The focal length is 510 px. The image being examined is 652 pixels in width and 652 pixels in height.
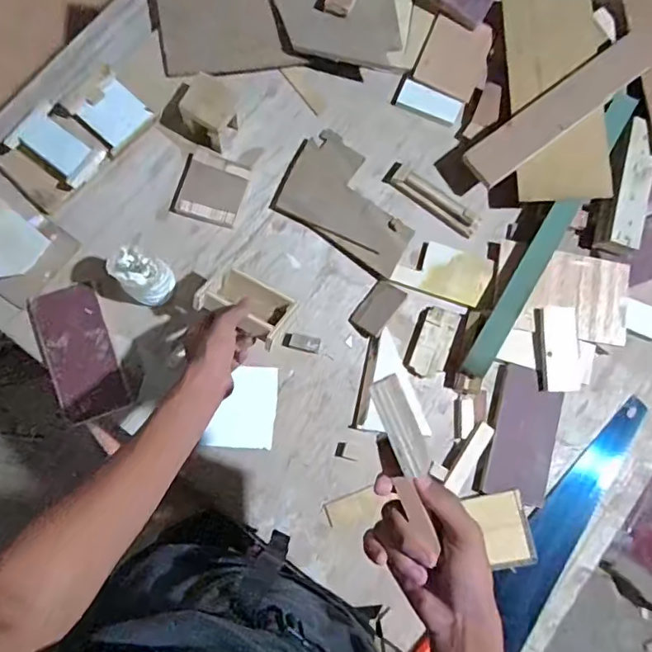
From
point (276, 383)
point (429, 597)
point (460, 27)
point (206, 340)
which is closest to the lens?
point (429, 597)

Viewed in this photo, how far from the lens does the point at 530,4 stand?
828 millimetres

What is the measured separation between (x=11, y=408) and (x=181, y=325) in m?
1.035

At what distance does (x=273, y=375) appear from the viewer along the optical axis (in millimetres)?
748

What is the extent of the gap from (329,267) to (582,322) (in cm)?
39.4

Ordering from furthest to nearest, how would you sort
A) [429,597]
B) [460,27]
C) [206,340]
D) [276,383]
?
1. [460,27]
2. [276,383]
3. [206,340]
4. [429,597]

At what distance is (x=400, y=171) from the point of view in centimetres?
79.0

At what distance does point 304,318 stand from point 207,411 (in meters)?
0.270

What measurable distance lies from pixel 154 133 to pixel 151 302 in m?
0.273

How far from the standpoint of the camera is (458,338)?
0.768m

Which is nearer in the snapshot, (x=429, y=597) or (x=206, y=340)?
(x=429, y=597)

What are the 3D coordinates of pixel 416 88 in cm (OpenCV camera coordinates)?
(14.9, -39.2, 83.6)

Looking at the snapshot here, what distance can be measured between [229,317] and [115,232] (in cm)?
29.1

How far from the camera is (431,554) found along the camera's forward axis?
38.9cm

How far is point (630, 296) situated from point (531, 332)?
0.590 ft

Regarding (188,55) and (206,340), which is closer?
(206,340)

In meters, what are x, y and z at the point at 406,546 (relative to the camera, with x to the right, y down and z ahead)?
(0.062, 0.171, 0.392)

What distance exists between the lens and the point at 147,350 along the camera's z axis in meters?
0.749

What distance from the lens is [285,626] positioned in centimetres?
41.2

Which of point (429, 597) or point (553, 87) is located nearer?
point (429, 597)

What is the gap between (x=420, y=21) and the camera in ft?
2.762

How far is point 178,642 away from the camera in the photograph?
14.50 inches

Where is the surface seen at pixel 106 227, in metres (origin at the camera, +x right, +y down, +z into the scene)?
(-0.330, -0.148, 0.761)
